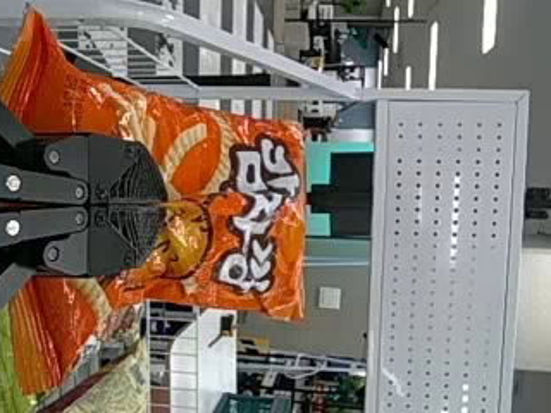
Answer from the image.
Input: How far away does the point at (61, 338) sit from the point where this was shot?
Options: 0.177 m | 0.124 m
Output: 0.177 m
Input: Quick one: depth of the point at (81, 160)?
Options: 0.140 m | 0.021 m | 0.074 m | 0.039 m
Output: 0.140 m
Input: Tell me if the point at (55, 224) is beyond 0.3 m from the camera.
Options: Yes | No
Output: No
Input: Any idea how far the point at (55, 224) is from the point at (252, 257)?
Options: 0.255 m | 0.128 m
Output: 0.128 m
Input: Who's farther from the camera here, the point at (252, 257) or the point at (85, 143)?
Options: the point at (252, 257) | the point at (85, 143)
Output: the point at (252, 257)
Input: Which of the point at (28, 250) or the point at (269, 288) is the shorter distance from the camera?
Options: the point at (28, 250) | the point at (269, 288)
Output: the point at (28, 250)
